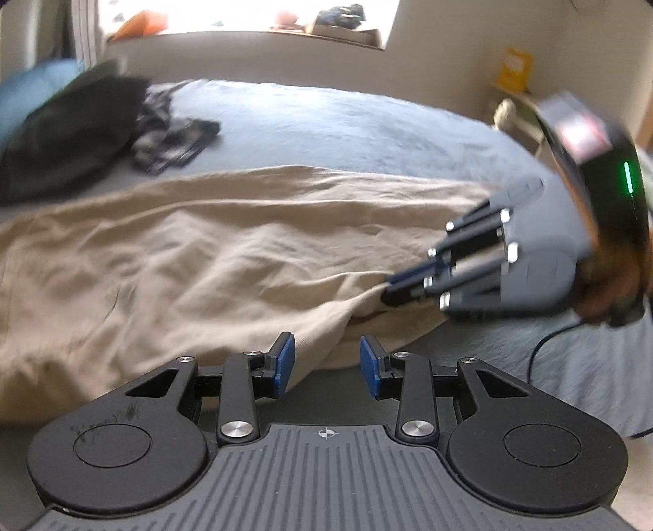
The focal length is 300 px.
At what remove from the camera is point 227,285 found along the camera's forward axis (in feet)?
0.705

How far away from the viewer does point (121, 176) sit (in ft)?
1.055

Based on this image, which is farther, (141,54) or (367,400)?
(141,54)

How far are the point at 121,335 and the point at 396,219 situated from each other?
0.272 m

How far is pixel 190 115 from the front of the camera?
1.583 feet

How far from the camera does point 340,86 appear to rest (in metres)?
1.337

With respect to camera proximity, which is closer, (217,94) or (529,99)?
(217,94)

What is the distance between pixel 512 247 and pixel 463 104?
1.758m

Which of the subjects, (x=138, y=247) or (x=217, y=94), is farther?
(x=217, y=94)

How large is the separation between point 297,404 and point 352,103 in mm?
712

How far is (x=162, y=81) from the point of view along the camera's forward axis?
1.087m

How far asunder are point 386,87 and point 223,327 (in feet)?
5.193

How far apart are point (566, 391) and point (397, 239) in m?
0.239

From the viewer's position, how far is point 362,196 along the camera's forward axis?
33.6 centimetres

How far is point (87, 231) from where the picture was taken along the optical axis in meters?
0.230

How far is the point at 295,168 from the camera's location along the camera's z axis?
0.340 metres

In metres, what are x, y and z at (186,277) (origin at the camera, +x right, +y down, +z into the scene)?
(-0.104, 0.006, 0.210)

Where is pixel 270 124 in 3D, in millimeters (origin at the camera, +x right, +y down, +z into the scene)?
(-98, -252, 486)

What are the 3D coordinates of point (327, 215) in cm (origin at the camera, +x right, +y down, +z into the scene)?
(0.1, -5.2, 29.2)

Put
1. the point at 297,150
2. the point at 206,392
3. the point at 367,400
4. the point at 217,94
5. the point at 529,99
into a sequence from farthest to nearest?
1. the point at 529,99
2. the point at 217,94
3. the point at 297,150
4. the point at 367,400
5. the point at 206,392

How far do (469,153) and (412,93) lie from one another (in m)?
1.075

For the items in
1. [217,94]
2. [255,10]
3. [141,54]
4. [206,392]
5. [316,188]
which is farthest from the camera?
[255,10]

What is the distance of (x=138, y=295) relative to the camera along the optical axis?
178 mm
